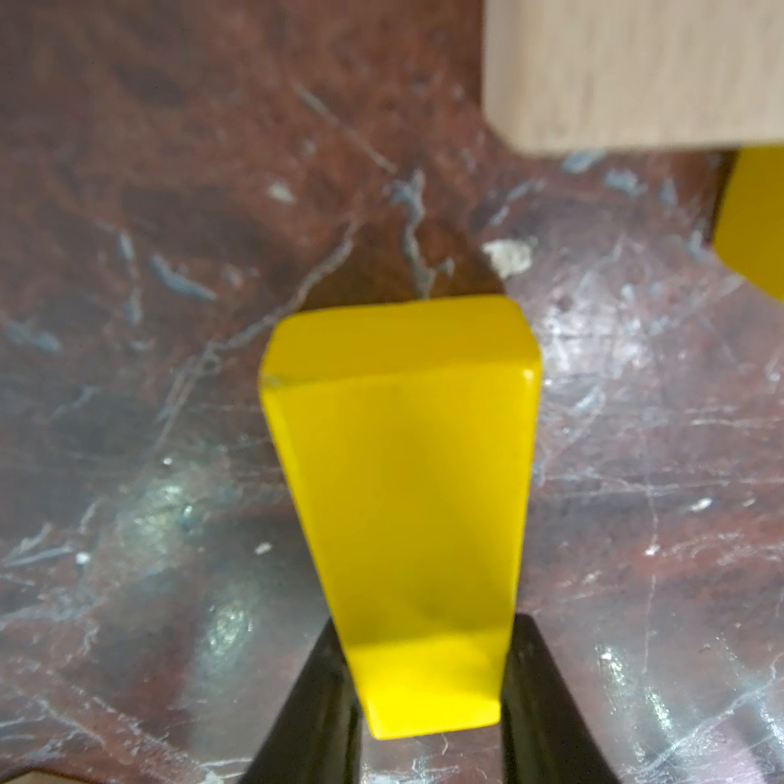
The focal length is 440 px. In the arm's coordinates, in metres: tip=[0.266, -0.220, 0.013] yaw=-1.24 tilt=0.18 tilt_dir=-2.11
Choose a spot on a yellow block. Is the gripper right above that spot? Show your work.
Yellow block: at (423, 510)
Spot straight below the gripper: (433, 638)
Gap right in the picture ≈ -0.002 m
Gap up in the picture ≈ 0.053 m
Picture right, in the arm's axes = (cos(yaw), sin(yaw)) = (cos(-1.24), sin(-1.24)) = (0.325, -0.946)
Picture up, in the arm's axes = (-sin(yaw), cos(yaw)) = (0.946, 0.325)
Move = gap right · picture right + gap up · picture up = -0.002 · (0.325, -0.946) + 0.053 · (0.946, 0.325) = (0.049, 0.019) m
Goal = tip + move = (0.266, -0.220) + (0.049, 0.019) = (0.315, -0.201) m
Distance to move = √(0.049² + 0.019²) = 0.053 m
Lined up (within 0.02 m)? 0.053 ≥ 0.02, so no
